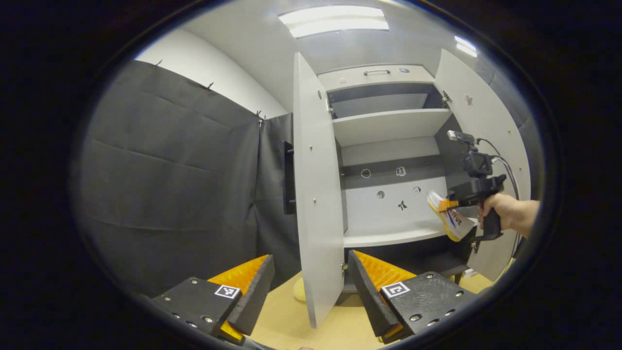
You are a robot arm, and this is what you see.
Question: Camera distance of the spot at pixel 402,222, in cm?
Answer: 57.2 centimeters.

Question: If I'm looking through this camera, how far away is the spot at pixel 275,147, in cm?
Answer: 96.7 centimeters.

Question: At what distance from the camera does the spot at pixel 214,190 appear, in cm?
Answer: 83.4 centimeters.

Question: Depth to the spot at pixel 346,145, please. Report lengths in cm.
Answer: 70.7 centimeters.

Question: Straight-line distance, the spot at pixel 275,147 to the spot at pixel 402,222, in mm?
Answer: 863 millimeters.

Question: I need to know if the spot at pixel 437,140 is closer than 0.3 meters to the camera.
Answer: No.

